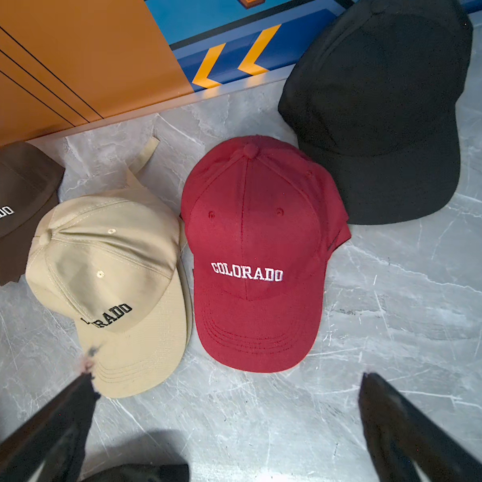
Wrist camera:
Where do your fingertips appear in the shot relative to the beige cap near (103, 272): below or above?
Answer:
Below
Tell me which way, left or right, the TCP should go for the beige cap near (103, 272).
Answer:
Left
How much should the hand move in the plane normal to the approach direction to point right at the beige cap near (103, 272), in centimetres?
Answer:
Left 15.0 cm / down 9.3 cm
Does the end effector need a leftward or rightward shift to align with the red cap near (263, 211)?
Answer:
Right
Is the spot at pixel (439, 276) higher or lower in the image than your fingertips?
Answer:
Higher
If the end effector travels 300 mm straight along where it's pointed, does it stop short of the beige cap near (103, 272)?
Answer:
No
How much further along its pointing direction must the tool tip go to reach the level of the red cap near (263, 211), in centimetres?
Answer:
Roughly 18.0 cm
